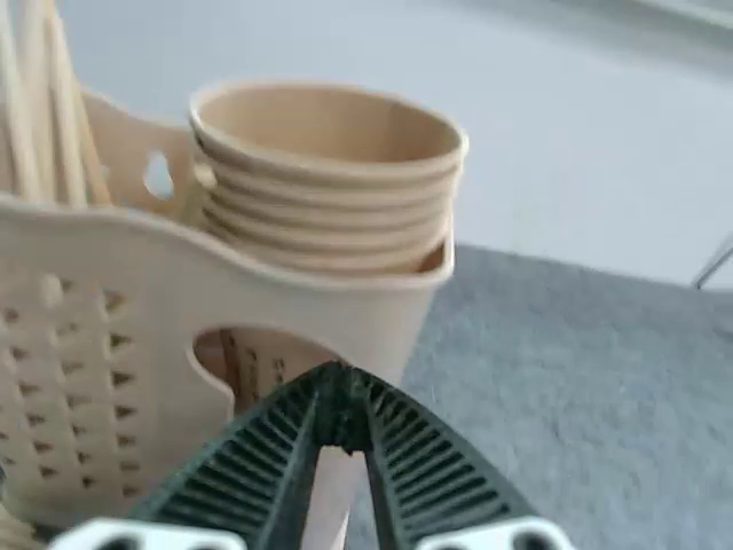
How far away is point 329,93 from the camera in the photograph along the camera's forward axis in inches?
6.63

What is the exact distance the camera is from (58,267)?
0.131 metres

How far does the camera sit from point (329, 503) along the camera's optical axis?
0.185 m

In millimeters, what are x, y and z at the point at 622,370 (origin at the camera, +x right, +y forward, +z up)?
(189, 404, -74)

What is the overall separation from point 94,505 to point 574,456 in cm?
25.5

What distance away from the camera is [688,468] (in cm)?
32.9

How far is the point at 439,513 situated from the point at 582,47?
1.402 feet

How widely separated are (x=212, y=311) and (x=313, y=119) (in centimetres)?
7.5

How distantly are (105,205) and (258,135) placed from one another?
0.250 ft

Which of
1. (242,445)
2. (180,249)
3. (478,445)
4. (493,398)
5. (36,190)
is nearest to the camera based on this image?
(242,445)

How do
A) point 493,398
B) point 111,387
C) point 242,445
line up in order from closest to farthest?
point 242,445, point 111,387, point 493,398

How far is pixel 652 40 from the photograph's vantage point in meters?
0.415

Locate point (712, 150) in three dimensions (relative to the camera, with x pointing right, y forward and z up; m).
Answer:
(0.304, 0.472, 0.114)

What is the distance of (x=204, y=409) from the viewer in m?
0.159

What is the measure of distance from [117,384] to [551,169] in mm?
414

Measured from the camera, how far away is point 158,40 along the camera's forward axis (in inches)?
15.36

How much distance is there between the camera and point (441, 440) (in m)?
0.098

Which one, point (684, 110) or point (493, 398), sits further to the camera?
point (684, 110)

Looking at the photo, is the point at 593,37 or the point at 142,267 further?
the point at 593,37

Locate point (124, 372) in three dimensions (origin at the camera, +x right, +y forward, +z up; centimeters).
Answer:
(-7.5, 15.3, -2.9)

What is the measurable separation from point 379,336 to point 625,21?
39.5 centimetres

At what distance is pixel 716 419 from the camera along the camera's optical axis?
0.378 meters

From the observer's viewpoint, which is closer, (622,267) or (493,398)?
(493,398)
